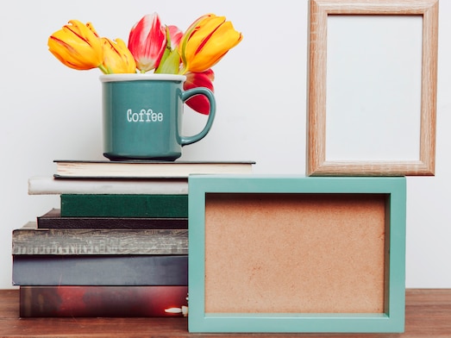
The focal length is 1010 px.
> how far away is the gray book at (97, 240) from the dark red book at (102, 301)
2.5 inches
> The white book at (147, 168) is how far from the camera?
41.0 inches
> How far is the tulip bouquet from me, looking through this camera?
43.1 inches
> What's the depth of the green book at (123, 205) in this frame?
41.0 inches
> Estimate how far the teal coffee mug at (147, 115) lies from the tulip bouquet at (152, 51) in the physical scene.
3.0 inches
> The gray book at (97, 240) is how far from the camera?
40.5 inches
